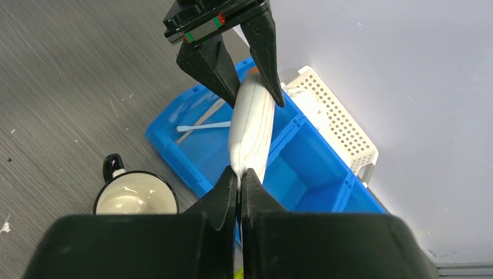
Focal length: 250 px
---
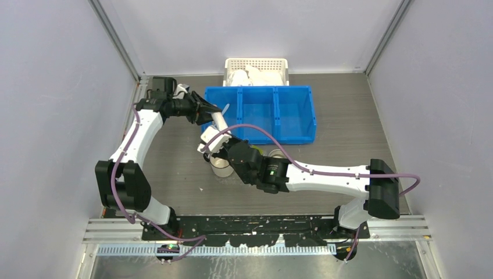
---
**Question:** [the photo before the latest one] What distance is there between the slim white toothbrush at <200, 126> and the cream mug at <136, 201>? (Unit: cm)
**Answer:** About 20.0 cm.

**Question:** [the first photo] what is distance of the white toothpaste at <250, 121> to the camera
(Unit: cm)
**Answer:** About 16.8 cm.

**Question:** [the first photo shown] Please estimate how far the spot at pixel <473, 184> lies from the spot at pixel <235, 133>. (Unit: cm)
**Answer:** About 69.4 cm.

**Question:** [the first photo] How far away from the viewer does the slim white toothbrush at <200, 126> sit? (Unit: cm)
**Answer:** About 46.6 cm.

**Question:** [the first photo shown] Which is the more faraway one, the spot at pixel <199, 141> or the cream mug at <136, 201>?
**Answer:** The spot at pixel <199, 141>.

